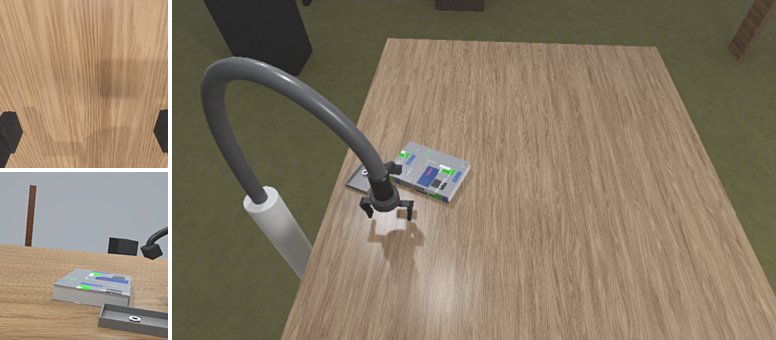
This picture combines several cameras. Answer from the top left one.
Give me the depth of the surface at (123, 61). Tell me briefly.

The camera is 4.2 inches from the surface at (123, 61).

what is distance between the surface at (93, 52) and the surface at (40, 9)
Tell me briefly.

It's about 1.6 inches.

What is the distance between the surface at (123, 61) and the surface at (41, 132), measured point to point? Tell me briefly.

Close to 3.9 inches.

the depth at the surface at (93, 52)? Tell me briefly.

Maybe 4.0 inches.

Range to the surface at (85, 123)? Tell me briefly.

Somewhere near 5.4 inches.

